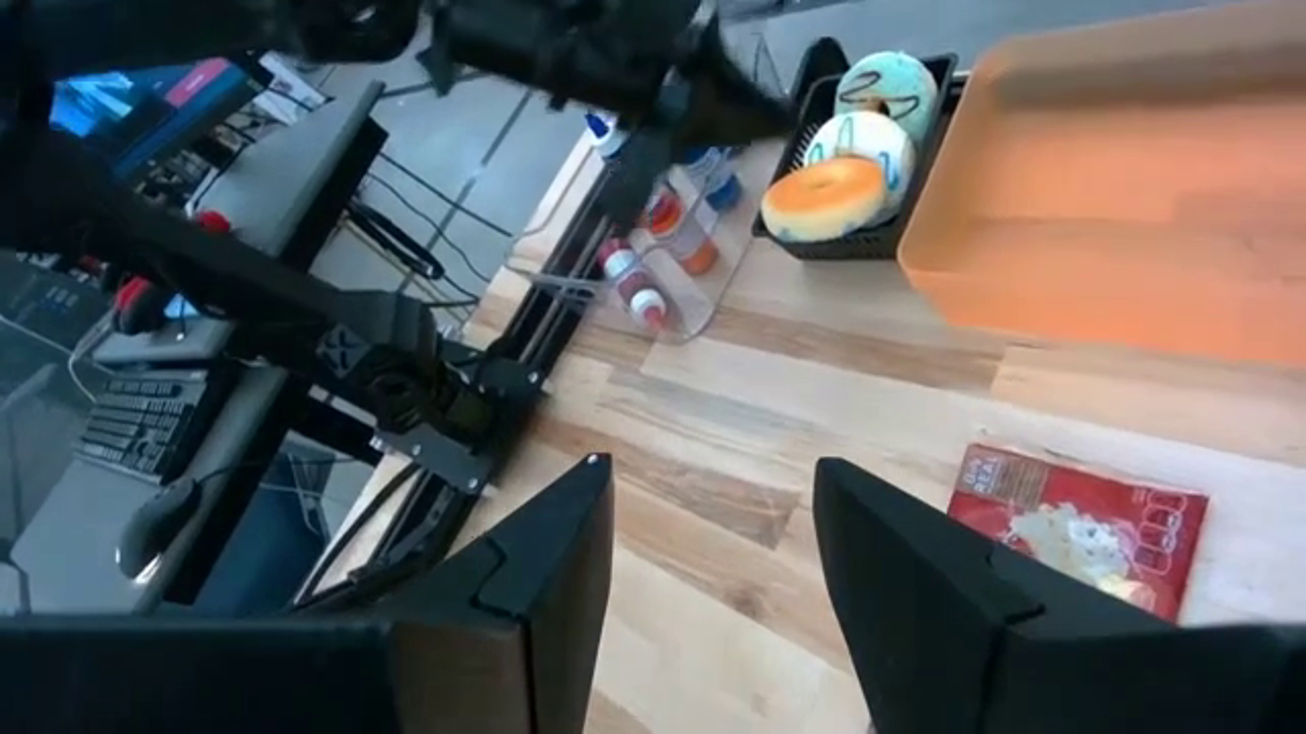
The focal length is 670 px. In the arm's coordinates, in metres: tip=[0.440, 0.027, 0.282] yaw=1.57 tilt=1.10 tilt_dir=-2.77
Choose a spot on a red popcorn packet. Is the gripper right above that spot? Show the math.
Red popcorn packet: at (1109, 529)
Spot straight below the gripper: (1041, 713)
Error right in the image ~ 0.054 m
Error up in the image ~ 0.072 m
Image right, in the arm's axes = (cos(yaw), sin(yaw)) = (cos(1.57), sin(1.57)) = (0.001, 1.000)
Image up, in the arm's axes = (-sin(yaw), cos(yaw)) = (-1.000, 0.001)
Move = error right * image right + error up * image up = 0.054 * (0.001, 1.000) + 0.072 * (-1.000, 0.001) = (-0.072, 0.054) m
Target = tip + move = (0.440, 0.027) + (-0.072, 0.054) = (0.368, 0.081) m
Length of the move = sqrt((-0.072)**2 + 0.054**2) = 0.090 m
Lined up (within 0.02 m)? 0.090 >= 0.02, so no
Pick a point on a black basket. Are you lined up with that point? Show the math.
Black basket: at (872, 243)
Spot straight below the gripper: (1041, 713)
Error right in the image ~ -0.014 m
Error up in the image ~ 0.290 m
Image right, in the arm's axes = (cos(yaw), sin(yaw)) = (cos(1.57), sin(1.57)) = (0.001, 1.000)
Image up, in the arm's axes = (-sin(yaw), cos(yaw)) = (-1.000, 0.001)
Move = error right * image right + error up * image up = -0.014 * (0.001, 1.000) + 0.290 * (-1.000, 0.001) = (-0.290, -0.014) m
Target = tip + move = (0.440, 0.027) + (-0.290, -0.014) = (0.150, 0.013) m
Length of the move = sqrt((-0.290)**2 + (-0.014)**2) = 0.290 m
Lined up (within 0.02 m)? 0.290 >= 0.02, so no
